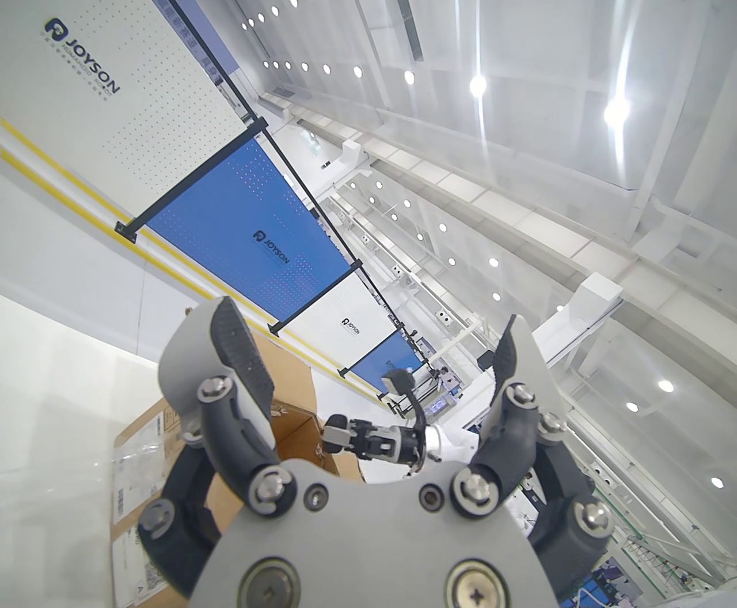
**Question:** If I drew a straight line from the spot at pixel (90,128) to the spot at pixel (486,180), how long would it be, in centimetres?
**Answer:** About 943.3 centimetres

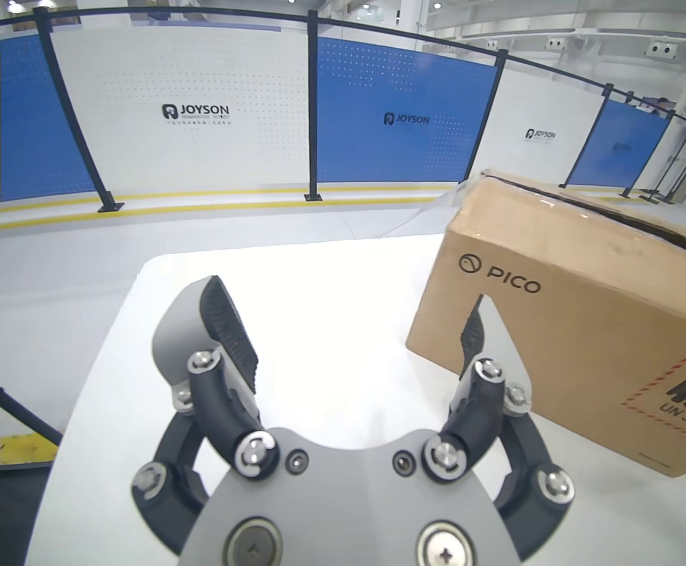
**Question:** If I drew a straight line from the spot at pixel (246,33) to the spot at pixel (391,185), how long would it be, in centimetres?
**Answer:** About 144.9 centimetres

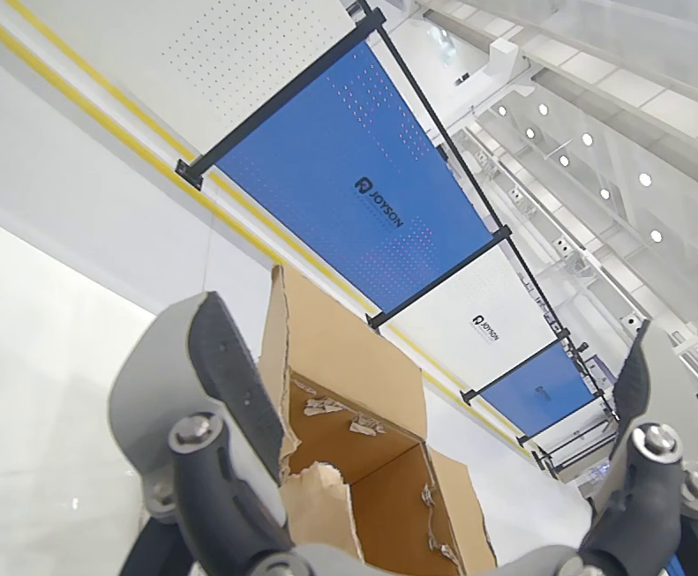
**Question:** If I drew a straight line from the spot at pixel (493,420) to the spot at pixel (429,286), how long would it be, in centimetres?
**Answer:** About 201.4 centimetres

